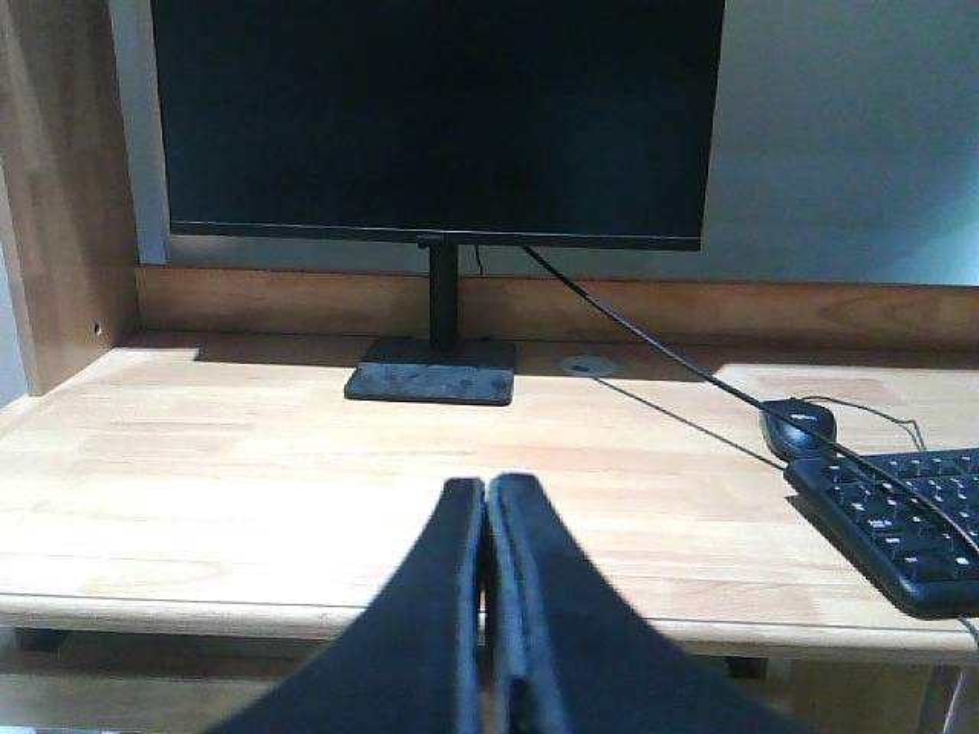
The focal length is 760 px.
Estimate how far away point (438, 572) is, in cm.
8.6
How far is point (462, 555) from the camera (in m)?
0.09
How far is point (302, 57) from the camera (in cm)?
72.3
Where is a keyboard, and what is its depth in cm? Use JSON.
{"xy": [904, 528], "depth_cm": 51.7}
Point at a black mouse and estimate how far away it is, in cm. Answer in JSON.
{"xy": [802, 416], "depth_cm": 67.2}
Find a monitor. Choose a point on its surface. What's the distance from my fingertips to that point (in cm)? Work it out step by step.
Where the fingertips would meet: pixel (490, 532), depth: about 12.0 cm
Monitor: pixel (435, 123), depth: about 73.5 cm
Ahead = object depth - fingertip depth = 73.5 - 12.0 = 61.5 cm
Right of the fingertips: about -5.3 cm
Down from the fingertips: about -24.2 cm
Straight-line distance = sqrt(ahead^2 + right^2 + down^2) = sqrt(61.5^2 + (-5.3)^2 + (-24.2)^2) = 66.3 cm
